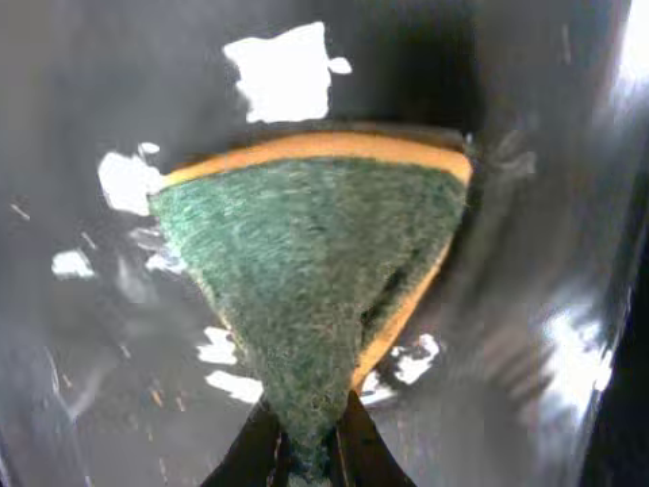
Between point (463,355) and point (325,30), the one closer to the camera is point (325,30).
Point (89,357) and point (452,452) are 10cm apart.
Point (463,355) lies at a distance from point (112,34) of about 10cm.
The range from the camera to point (452,452) is 12cm.
